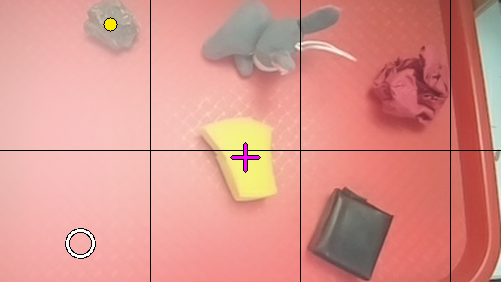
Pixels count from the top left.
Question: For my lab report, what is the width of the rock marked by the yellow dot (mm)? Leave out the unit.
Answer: 37

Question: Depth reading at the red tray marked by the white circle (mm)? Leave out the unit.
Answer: 283

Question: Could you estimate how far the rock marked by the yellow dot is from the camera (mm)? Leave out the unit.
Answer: 284

